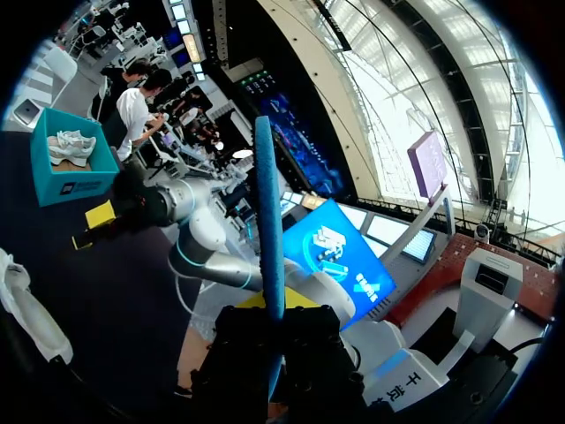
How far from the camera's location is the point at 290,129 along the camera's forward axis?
5.948 meters

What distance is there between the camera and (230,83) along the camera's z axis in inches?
213.27

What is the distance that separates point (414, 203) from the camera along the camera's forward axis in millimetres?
4079

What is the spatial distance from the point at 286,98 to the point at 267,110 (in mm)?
841

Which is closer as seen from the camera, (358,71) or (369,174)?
(358,71)

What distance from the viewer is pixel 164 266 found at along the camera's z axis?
2.347 feet

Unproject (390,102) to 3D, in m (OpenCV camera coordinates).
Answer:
(2.990, -3.090, 3.745)

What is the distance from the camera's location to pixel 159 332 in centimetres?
43.1

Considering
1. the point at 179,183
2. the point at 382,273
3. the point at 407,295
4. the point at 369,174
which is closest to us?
the point at 179,183

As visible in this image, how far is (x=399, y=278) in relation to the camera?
7.082ft

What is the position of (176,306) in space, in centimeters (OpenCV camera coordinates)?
(-42.5, 36.8, 60.8)

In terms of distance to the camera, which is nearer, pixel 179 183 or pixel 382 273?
pixel 179 183

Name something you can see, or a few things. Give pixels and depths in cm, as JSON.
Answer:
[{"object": "insole", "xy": [268, 212], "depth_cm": 6.5}]

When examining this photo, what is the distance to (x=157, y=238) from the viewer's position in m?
0.788

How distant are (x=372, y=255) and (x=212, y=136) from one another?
593.4 centimetres

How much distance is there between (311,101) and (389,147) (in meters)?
2.856

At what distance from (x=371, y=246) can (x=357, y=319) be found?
2021 mm

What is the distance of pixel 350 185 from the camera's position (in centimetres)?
630.7
